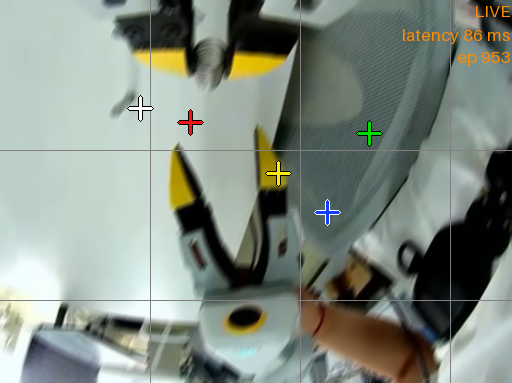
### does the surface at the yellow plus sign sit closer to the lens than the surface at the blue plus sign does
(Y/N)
Y.

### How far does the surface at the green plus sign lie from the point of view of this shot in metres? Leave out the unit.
0.252

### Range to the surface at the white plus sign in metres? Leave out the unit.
0.253

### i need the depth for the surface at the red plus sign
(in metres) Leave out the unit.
0.279

